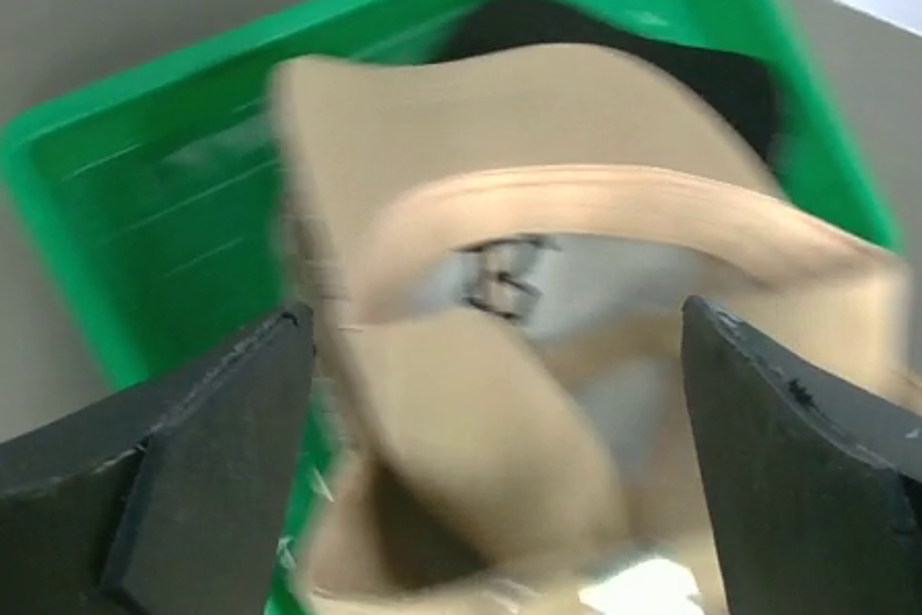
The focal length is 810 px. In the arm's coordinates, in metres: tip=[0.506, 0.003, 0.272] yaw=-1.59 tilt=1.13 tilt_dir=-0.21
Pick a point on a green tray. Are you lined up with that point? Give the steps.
Green tray: at (141, 176)
Spot straight below the gripper: (380, 346)
Error right in the picture: about -0.075 m
Error up in the picture: about 0.080 m
Picture right, in the arm's axes = (cos(yaw), sin(yaw)) = (cos(-1.59), sin(-1.59)) = (-0.019, -1.000)
Picture up, in the arm's axes = (-sin(yaw), cos(yaw)) = (1.000, -0.019)
Move = error right * picture right + error up * picture up = -0.075 * (-0.019, -1.000) + 0.080 * (1.000, -0.019) = (0.081, 0.073) m
Target = tip + move = (0.506, 0.003) + (0.081, 0.073) = (0.587, 0.076) m
Distance to move = sqrt(0.081^2 + 0.073^2) = 0.109 m
Lined up (within 0.02 m)? 0.109 >= 0.02, so no
